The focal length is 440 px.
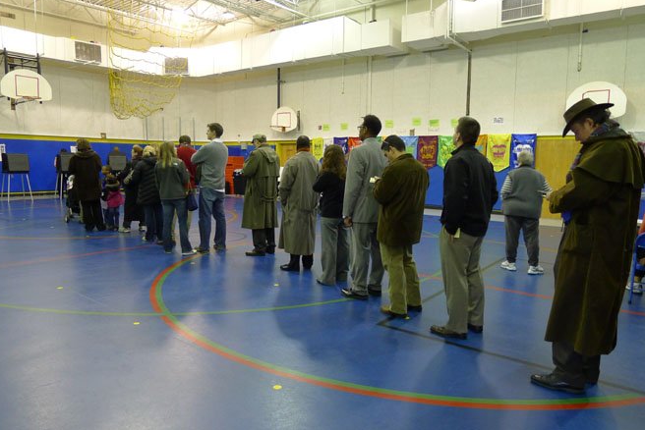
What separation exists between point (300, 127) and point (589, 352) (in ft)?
45.4

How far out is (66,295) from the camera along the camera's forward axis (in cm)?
437

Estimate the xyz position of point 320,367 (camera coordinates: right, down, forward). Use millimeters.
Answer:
(-16, 1025, 2951)

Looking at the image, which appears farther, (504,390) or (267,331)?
(267,331)

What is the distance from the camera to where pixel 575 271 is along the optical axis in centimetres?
249

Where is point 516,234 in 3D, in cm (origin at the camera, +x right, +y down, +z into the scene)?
(250, 25, 567)

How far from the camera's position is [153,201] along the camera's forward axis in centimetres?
673

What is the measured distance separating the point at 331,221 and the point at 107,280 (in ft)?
8.57

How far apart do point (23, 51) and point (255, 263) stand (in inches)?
464

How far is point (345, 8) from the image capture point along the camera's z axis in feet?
45.4

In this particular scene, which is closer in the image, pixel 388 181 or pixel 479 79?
pixel 388 181

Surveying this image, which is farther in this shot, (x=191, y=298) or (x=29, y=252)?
(x=29, y=252)

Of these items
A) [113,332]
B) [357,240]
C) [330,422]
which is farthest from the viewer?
[357,240]

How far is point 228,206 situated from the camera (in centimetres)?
1280

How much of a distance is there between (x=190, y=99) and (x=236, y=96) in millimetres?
1913

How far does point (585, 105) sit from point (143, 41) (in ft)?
56.8

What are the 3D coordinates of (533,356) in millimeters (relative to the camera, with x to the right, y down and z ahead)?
(1534, 1034, 3204)

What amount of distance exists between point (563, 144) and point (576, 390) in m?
9.38

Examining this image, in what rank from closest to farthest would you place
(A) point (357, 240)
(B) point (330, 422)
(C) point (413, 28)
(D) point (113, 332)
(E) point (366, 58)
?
(B) point (330, 422) → (D) point (113, 332) → (A) point (357, 240) → (C) point (413, 28) → (E) point (366, 58)

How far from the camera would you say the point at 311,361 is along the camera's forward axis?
3038 millimetres

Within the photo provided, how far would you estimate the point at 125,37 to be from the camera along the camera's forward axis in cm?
1602

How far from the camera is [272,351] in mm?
3180

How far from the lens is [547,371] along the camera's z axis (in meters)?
2.97
